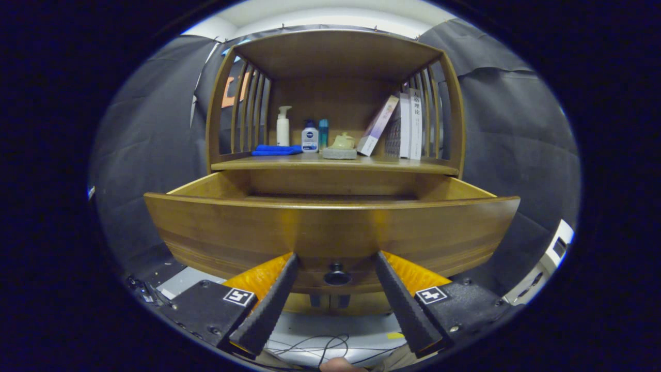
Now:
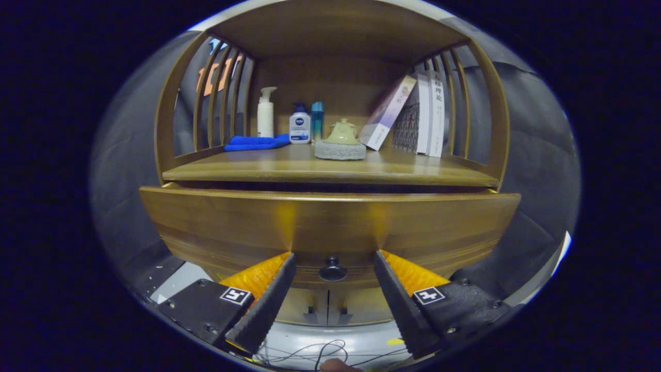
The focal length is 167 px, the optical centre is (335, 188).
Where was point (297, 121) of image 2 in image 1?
[308, 134]
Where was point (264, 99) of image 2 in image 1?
[282, 116]
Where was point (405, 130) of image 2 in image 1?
[392, 140]
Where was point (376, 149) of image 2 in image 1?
[367, 154]
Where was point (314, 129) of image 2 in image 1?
[321, 141]
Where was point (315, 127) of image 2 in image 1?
[322, 139]
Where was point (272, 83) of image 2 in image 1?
[287, 102]
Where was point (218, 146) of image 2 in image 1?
[247, 151]
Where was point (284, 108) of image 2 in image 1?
[297, 123]
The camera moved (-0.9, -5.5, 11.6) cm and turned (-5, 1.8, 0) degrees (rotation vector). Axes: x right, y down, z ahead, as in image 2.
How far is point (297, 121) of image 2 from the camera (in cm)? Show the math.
In image 1: (308, 134)
Lens distortion: too large to triangulate
Depth by eye ~ 41.8 cm
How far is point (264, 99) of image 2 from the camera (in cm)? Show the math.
In image 1: (282, 116)
Lens distortion: too large to triangulate
Depth by eye ~ 35.2 cm
